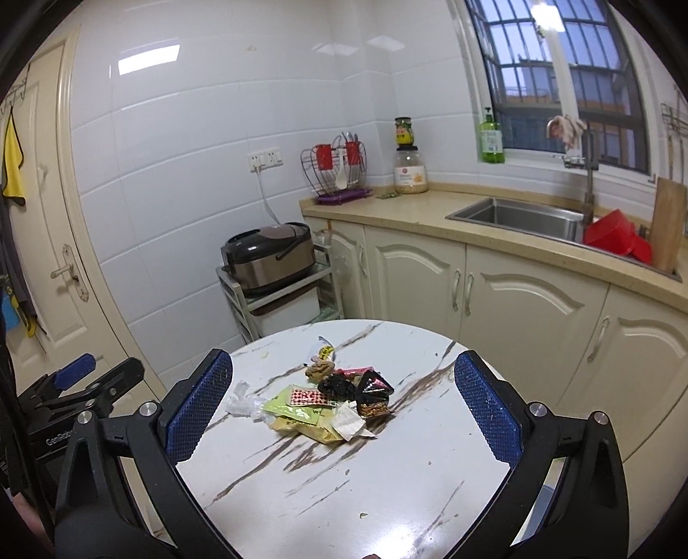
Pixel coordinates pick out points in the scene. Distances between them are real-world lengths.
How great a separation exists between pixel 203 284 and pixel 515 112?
5.512 ft

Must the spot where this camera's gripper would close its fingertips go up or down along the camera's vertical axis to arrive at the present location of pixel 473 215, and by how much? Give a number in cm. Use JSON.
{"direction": "up", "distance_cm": 25.3}

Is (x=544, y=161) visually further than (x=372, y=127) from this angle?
No

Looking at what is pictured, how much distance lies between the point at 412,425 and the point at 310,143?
52.09 inches

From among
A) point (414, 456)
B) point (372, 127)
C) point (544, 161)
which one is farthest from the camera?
point (372, 127)

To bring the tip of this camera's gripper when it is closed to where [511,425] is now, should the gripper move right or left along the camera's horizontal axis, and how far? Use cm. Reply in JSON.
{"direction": "right", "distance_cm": 5.2}

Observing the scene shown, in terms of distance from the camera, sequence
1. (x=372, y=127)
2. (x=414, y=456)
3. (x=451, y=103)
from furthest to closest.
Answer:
1. (x=372, y=127)
2. (x=451, y=103)
3. (x=414, y=456)

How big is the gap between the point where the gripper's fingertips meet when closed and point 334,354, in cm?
35.5

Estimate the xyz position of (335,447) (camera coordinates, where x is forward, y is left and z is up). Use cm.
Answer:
(29.4, 0.9, -22.1)

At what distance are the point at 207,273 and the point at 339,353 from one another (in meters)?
0.899

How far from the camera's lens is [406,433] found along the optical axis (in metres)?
0.297

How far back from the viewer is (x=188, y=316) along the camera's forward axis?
1092 mm

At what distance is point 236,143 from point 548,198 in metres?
1.402

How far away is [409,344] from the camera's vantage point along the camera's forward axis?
458 millimetres

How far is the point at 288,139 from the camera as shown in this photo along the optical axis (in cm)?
117.6

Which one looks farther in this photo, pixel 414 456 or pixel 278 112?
pixel 278 112

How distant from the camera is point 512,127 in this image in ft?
3.007

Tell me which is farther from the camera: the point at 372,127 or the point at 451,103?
the point at 372,127

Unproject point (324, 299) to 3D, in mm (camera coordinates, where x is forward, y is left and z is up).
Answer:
(1227, 80, -104)

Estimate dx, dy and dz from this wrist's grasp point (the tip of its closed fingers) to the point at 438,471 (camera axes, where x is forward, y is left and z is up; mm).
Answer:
(106, -112, -190)

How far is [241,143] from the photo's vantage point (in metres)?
1.041

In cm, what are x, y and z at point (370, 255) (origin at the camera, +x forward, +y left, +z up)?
(105.3, -11.4, 8.7)

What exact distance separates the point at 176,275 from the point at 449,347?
3.609ft

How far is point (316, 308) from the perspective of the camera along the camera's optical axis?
1.201 meters

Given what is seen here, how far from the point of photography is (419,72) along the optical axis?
104.6 centimetres

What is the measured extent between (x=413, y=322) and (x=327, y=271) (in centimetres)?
42.4

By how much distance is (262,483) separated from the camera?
0.811ft
